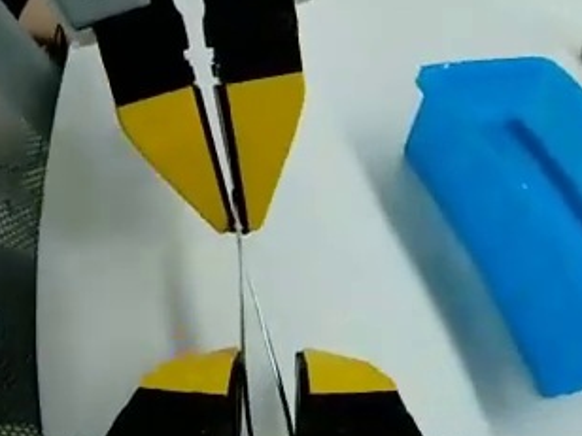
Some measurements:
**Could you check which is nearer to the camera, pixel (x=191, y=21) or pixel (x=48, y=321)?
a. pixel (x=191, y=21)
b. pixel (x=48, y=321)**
b. pixel (x=48, y=321)

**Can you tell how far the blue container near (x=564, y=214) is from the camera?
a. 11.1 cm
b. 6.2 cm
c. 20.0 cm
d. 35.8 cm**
c. 20.0 cm

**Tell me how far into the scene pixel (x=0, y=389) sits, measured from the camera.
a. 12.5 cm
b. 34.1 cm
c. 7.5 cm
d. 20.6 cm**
a. 12.5 cm

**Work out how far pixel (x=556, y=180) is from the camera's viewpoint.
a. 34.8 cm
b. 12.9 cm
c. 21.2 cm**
c. 21.2 cm

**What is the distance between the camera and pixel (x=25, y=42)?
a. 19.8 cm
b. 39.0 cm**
a. 19.8 cm

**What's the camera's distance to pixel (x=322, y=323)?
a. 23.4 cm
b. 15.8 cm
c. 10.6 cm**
b. 15.8 cm

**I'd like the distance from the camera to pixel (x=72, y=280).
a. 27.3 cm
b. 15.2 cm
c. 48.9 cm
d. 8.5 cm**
b. 15.2 cm

